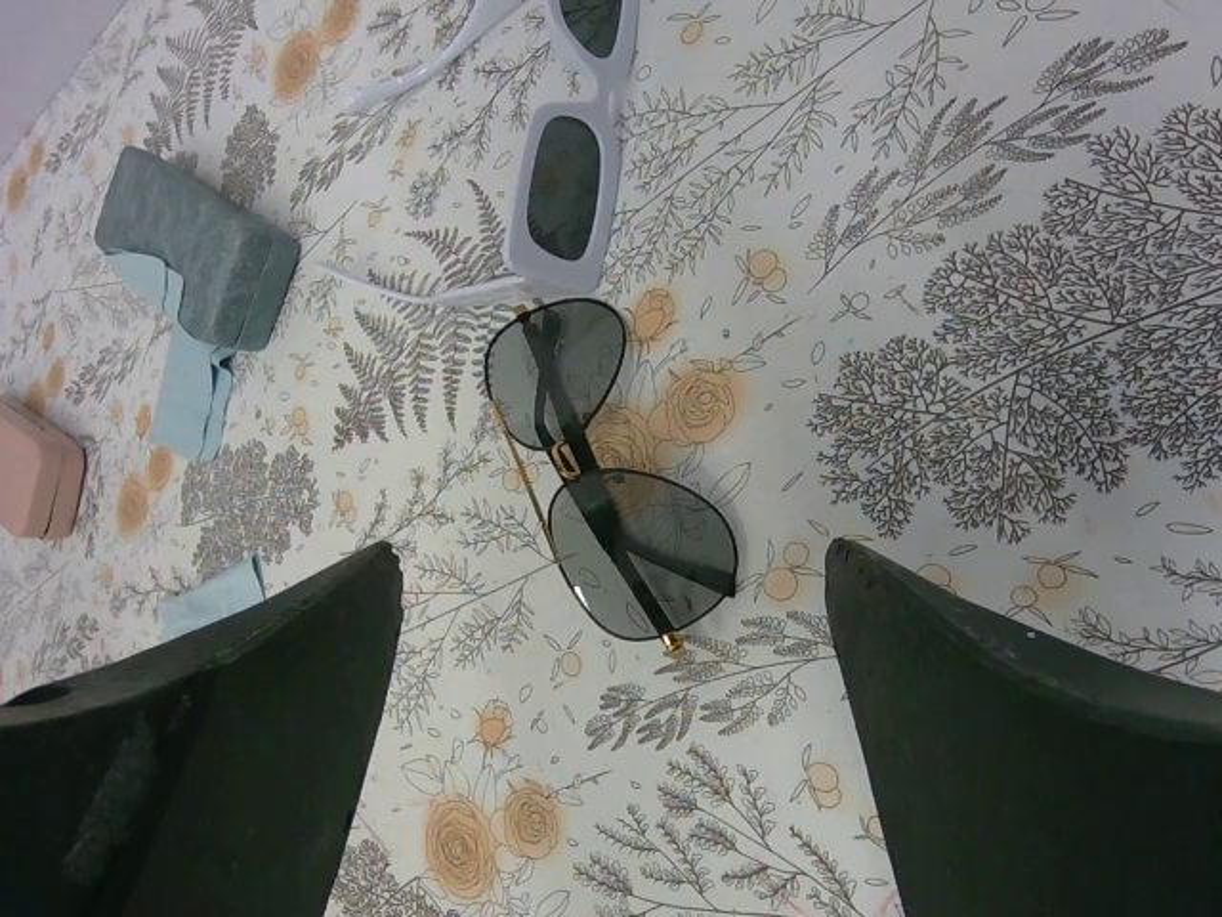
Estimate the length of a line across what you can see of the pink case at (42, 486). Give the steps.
Actual span: about 8.3 cm
Opposite edges: (42, 419), (42, 537)
Span in pixels = 537 - 419 = 118 px
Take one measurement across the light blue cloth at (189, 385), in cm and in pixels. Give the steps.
Actual span: about 11.1 cm
Opposite edges: (160, 263), (208, 460)
Span in pixels = sqrt((208 - 160)^2 + (460 - 263)^2) = 203 px
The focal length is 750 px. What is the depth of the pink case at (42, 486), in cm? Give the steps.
Depth = focal length * actual span / span in pixels = 750 * 8.3 / 118 = 52.8 cm
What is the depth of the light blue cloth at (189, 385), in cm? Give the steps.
Depth = focal length * actual span / span in pixels = 750 * 11.1 / 203 = 41.0 cm
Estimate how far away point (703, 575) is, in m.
0.254
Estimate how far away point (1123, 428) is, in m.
0.195
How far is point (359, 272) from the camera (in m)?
0.370
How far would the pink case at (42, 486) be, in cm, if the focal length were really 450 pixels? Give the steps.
Depth = focal length * actual span / span in pixels = 450 * 8.3 / 118 = 31.7 cm
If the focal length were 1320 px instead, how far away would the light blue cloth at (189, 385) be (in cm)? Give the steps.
Depth = focal length * actual span / span in pixels = 1320 * 11.1 / 203 = 72.2 cm
